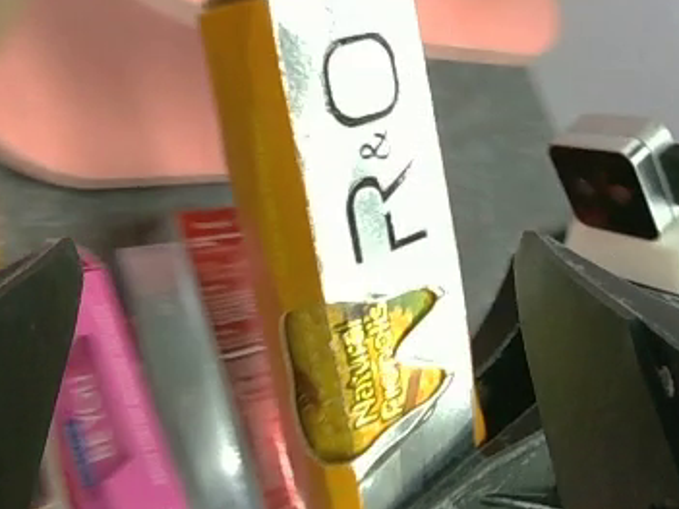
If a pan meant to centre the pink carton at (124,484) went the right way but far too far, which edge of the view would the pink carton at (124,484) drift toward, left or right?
Right
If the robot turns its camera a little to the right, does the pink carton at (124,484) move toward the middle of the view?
No
